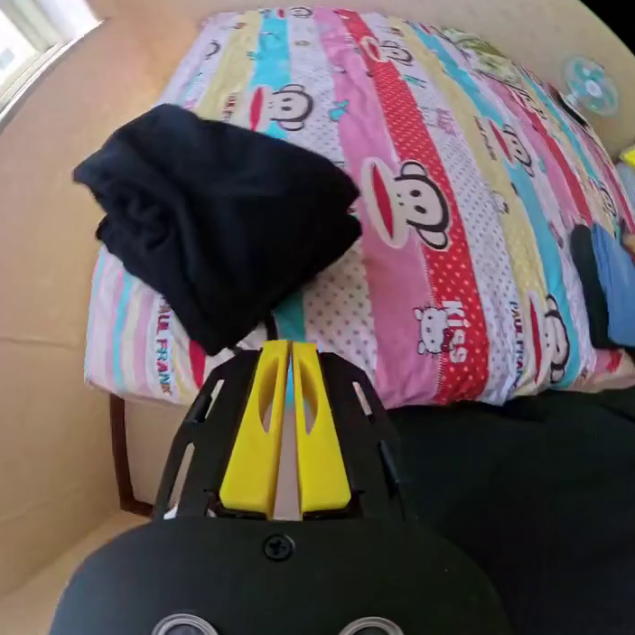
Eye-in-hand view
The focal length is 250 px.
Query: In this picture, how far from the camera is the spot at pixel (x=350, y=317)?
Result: Maybe 40.2 cm.
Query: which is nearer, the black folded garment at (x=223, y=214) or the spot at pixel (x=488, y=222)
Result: The nearer one is the black folded garment at (x=223, y=214).
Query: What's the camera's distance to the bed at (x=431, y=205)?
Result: About 45.4 cm.
